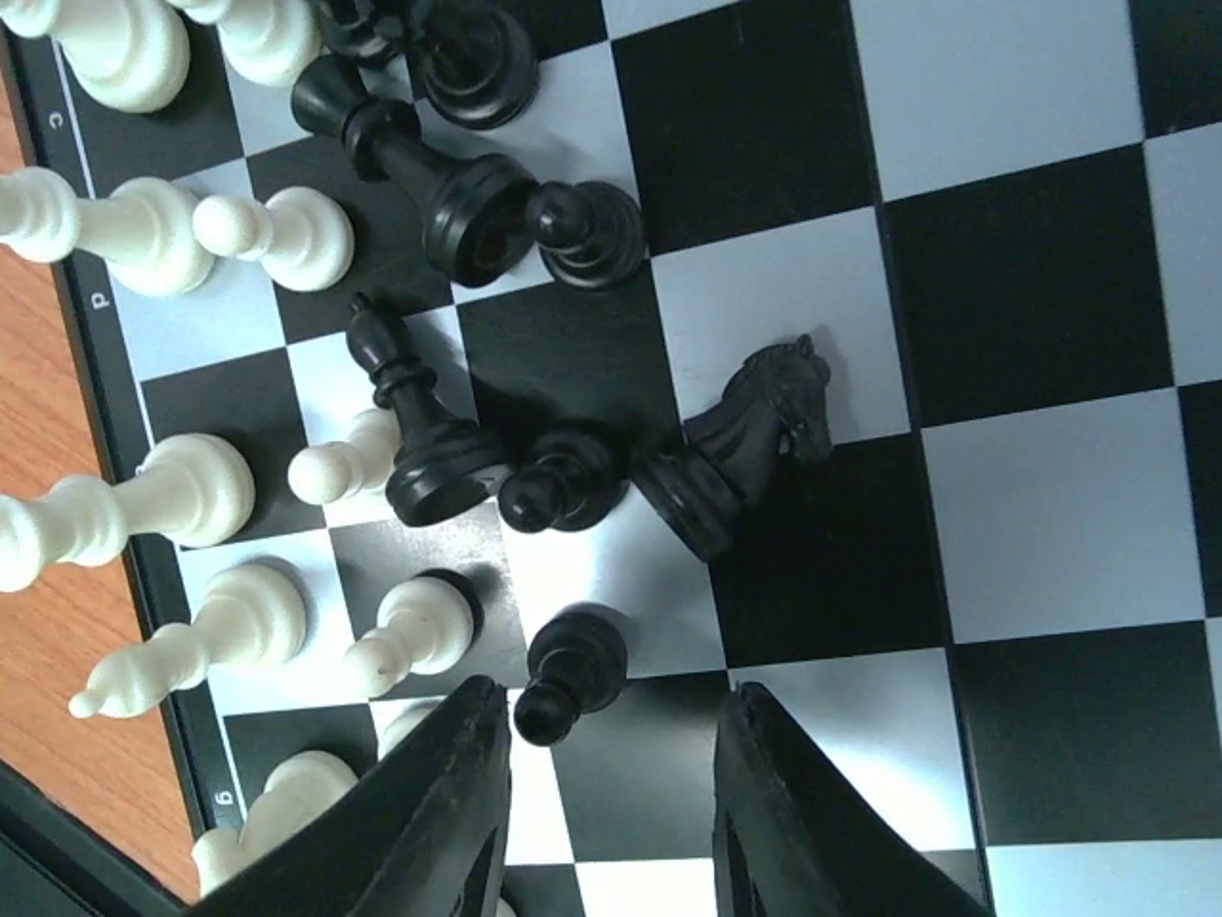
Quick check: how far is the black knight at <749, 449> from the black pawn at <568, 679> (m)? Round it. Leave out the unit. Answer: 0.04
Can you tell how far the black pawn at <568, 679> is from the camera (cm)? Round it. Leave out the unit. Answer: 11
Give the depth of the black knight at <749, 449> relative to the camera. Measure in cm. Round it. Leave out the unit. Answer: 10
